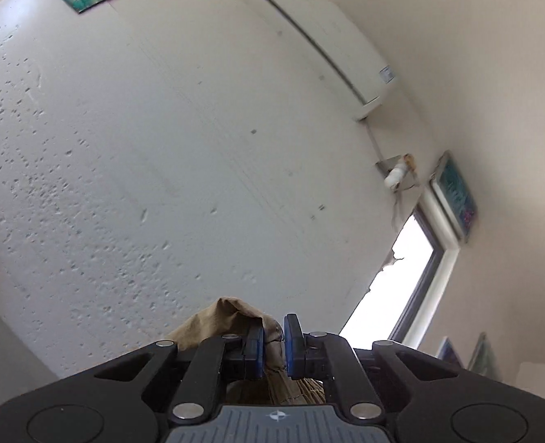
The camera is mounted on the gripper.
depth from camera for the spot at pixel (479,97)
No need to be exact. It's roughly 1.3m from the lens.
Work out how far the spot at pixel (316,250) is from the spot at pixel (206,273). No need to be exact. About 0.5m, straight-line.
Could you estimate how far the spot at pixel (316,250) is from the camera? No need to be exact. 1.2m.
Can you tell how far the spot at pixel (164,201) is from the camera? No need to be exact. 1.0m from the camera.
How much more remote from the camera is the spot at pixel (337,238) than the spot at pixel (206,273)? No need to be exact. The spot at pixel (337,238) is 0.3m farther back.
How far off is the spot at pixel (363,183) from whoever took this picture? No need to be exact. Its depth is about 1.4m.
